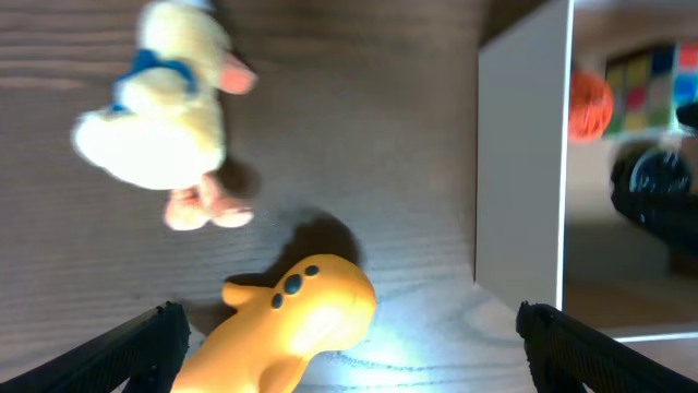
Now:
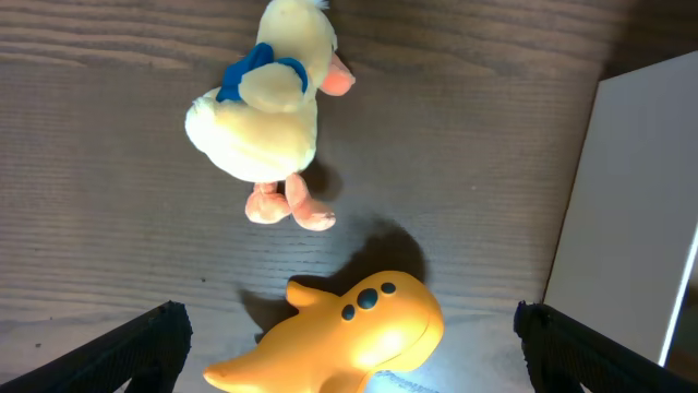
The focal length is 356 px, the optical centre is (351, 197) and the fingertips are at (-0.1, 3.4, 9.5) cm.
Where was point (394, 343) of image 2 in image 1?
[323, 322]
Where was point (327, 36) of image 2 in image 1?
[212, 35]
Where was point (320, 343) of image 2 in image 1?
[252, 336]
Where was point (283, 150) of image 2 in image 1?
[184, 152]
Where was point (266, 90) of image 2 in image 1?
[149, 94]
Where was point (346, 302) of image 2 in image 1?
[275, 292]
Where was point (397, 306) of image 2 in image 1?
[321, 286]
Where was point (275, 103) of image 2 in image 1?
[161, 106]
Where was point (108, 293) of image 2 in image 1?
[38, 328]
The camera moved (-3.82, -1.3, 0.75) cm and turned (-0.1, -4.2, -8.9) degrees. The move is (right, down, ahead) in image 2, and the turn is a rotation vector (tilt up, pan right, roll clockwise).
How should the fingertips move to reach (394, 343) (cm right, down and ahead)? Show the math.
Match in image 1: (323, 322)
Lens distortion: small
With the camera's turn undone = (323, 322) rotated by (0.1, 4.2, 8.9) degrees = (330, 317)
Disparity in x = 330 - 394 = -64 px
Pixels from centre = 330 - 351 = -21 px
Depth = (focal length × move right - pixels from centre × move ahead) / disparity = (356 × (-3.82) - (-21) × 0.75) / (-64) = (-1359.92 - (-15.75)) / (-64) = -1344.17 / (-64) = 21.0 cm
Right of the camera = (x - centre x) × depth / focal length = (394 - 351) × 21.0 / 356 = 2.5 cm
Down from the camera = (y - centre y) × depth / focal length = (343 - 197) × 21.0 / 356 = 8.6 cm
Offset = (right, down, depth) - fingertips = (2.5, 8.6, 21.0) - (-0.1, 3.4, 9.5) = (2.6, 5.2, 11.5) cm
Would closing now pinch that exact spot? no
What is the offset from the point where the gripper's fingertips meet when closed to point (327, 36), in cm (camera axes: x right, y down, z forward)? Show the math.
Match in image 1: (212, 35)
Lens distortion: small
With the camera's turn undone = (212, 35) rotated by (0.1, 4.2, 8.9) degrees = (267, 21)
Disparity in x = 267 - 327 = -60 px
Pixels from centre = 267 - 351 = -84 px
Depth = (focal length × move right - pixels from centre × move ahead) / disparity = (356 × (-3.82) - (-84) × 0.75) / (-60) = (-1359.92 - (-63)) / (-60) = -1296.92 / (-60) = 21.6 cm
Right of the camera = (x - centre x) × depth / focal length = (327 - 351) × 21.6 / 356 = -1.5 cm
Down from the camera = (y - centre y) × depth / focal length = (36 - 197) × 21.6 / 356 = -9.8 cm
Offset = (right, down, depth) - fingertips = (-1.5, -9.8, 21.6) - (-0.1, 3.4, 9.5) = (-1.4, -13.2, 12.1) cm
Would closing now pinch that exact spot? no
